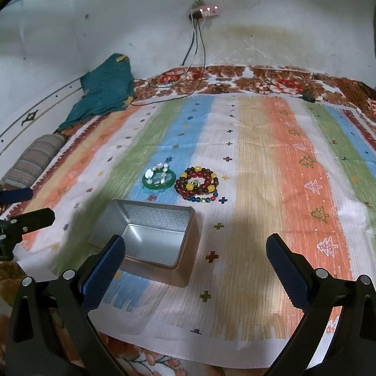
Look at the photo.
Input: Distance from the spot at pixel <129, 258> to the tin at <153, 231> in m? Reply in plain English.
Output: Straight-line distance, the tin at <153, 231> to the spot at pixel <129, 258>: 0.102 metres.
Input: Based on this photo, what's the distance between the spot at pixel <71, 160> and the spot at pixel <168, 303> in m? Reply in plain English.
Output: The distance of the spot at pixel <71, 160> from the spot at pixel <168, 303> is about 0.598 metres.
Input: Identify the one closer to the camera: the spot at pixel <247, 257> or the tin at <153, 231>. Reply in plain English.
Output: Out of the spot at pixel <247, 257> and the tin at <153, 231>, closest to the camera is the spot at pixel <247, 257>.
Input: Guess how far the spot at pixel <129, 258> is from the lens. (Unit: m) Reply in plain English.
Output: In camera coordinates, the spot at pixel <129, 258> has a depth of 0.196 metres.
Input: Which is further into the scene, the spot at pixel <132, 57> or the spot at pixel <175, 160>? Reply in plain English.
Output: Looking at the spot at pixel <132, 57> and the spot at pixel <175, 160>, the one further back is the spot at pixel <132, 57>.
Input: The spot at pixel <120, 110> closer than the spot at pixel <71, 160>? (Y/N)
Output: N
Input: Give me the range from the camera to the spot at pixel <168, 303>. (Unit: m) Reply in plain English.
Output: The distance from the camera to the spot at pixel <168, 303> comes out to 0.194 metres.
